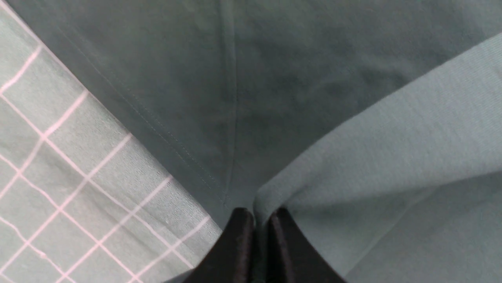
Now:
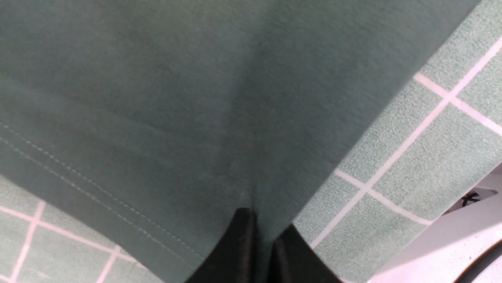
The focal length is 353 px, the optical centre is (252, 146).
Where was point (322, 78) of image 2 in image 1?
out of view
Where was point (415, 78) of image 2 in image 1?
out of view
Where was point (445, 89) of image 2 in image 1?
out of view
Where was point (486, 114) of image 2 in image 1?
out of view
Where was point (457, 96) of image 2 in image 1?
out of view
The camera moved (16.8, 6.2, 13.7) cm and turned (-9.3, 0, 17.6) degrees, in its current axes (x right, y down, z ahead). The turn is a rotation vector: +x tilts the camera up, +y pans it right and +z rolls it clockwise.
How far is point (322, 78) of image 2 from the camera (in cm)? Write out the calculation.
In image 1: out of view, so can't triangulate
Estimated depth ≈ 12.1 cm
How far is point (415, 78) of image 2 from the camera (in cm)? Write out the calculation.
In image 1: out of view, so can't triangulate
Estimated depth ≈ 12.8 cm
